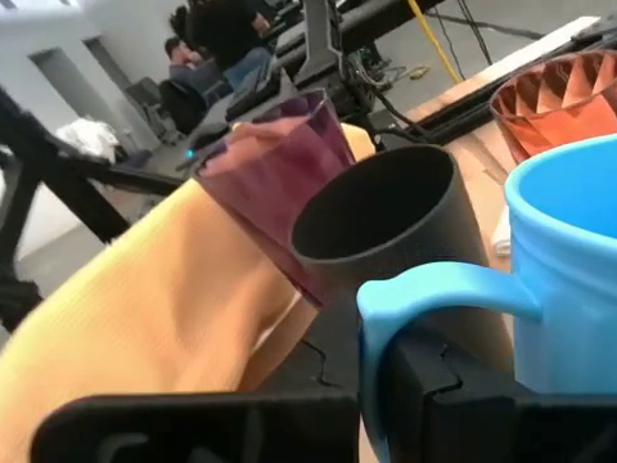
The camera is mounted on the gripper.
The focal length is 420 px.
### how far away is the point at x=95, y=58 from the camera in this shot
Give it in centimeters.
515.4 centimeters

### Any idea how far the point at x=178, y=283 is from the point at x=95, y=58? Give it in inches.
231.2 inches

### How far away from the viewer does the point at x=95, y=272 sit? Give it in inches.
10.5 inches

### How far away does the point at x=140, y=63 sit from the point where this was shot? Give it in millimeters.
5157 millimeters

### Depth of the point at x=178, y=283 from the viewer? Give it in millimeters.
282 millimeters

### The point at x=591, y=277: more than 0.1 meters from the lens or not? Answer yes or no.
no

